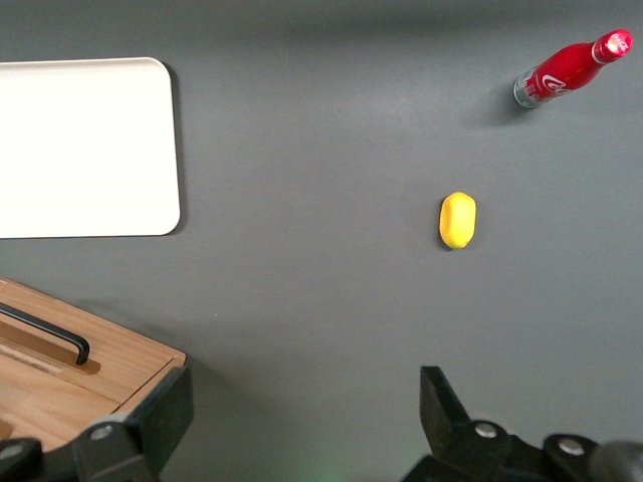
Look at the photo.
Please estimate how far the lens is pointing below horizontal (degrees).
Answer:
Roughly 83 degrees
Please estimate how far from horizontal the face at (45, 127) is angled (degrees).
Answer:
Roughly 0 degrees
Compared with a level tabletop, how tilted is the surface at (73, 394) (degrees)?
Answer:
Roughly 72 degrees
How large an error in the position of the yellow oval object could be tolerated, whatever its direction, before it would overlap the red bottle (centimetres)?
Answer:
Roughly 14.6 centimetres
